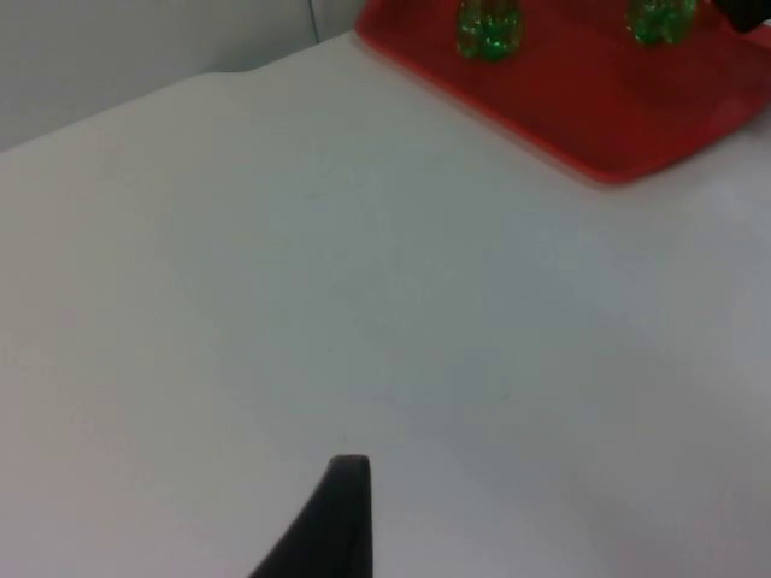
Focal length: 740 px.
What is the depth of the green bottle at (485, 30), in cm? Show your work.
Actual span ≈ 6.0 cm
Edge pixels: (457, 30), (522, 30)
Span in pixels = 522 − 457 = 65 px
Depth = focal length × actual span / span in pixels = 740 × 6.0 / 65 = 68.3 cm
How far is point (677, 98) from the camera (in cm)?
62.7
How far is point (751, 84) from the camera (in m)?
0.626
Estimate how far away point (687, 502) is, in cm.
40.4
